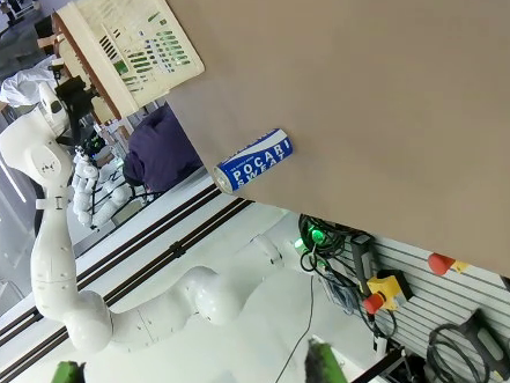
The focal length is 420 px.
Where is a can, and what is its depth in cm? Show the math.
Location: (270, 149)
Endpoints: (245, 148), (260, 173)
Size in pixels = sqrt((260 - 245)**2 + (173 - 148)**2) = 29 px
Actual size ~ 4.7 cm
Depth = focal length * actual size / size in pixels = 420 * 4.7 / 29 = 68.1 cm
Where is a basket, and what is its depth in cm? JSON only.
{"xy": [137, 49], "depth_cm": 73.2}
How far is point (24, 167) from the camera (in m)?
0.86
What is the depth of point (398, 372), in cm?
108.4
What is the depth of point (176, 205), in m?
1.80
